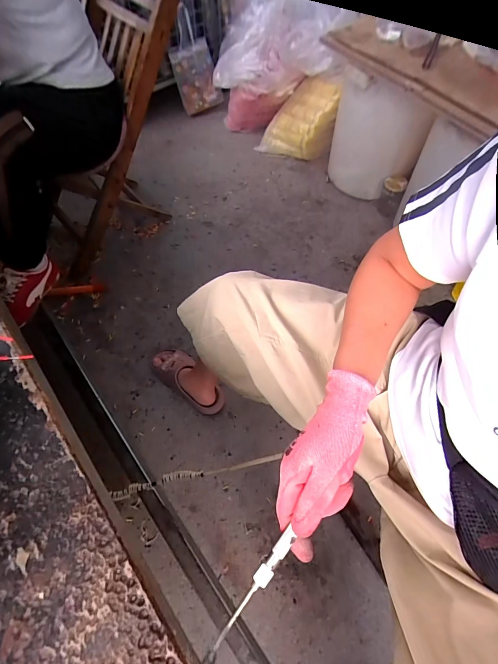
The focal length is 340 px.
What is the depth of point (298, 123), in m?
1.26
